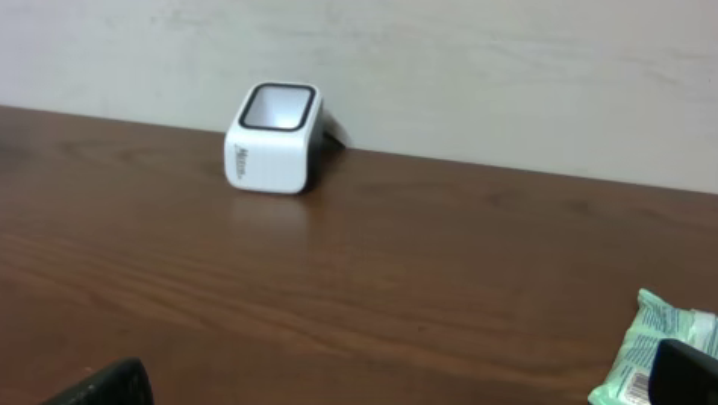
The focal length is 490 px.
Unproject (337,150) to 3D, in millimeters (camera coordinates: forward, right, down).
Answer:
(640, -27, -66)

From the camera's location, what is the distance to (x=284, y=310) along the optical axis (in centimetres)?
37.2

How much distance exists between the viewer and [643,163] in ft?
1.818

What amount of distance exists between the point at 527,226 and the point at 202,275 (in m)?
0.308

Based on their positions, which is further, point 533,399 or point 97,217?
point 97,217

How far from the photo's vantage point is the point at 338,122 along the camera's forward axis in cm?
63.5

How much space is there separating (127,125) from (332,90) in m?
0.304

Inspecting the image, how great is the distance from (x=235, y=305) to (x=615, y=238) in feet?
1.172

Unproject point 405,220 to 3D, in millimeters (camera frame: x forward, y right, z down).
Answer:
(488, 47, 18)

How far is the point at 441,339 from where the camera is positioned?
345 millimetres

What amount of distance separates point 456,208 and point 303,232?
162 mm

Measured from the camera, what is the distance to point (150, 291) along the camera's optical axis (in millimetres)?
389

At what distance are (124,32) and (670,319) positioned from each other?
2.254ft

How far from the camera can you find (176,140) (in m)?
0.660

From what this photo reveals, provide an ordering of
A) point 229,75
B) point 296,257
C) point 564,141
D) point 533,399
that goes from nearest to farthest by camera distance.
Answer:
point 533,399 < point 296,257 < point 564,141 < point 229,75

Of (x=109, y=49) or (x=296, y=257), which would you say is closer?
(x=296, y=257)

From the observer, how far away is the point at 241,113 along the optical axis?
0.538 meters

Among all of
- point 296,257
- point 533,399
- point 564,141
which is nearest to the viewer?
point 533,399

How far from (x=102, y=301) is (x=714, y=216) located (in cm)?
59.3

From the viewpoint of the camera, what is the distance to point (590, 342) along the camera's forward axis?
0.342m

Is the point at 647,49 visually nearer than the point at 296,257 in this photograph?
No

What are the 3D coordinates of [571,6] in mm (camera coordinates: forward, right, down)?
(505, 224, -205)

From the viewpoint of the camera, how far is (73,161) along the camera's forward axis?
59.7 centimetres
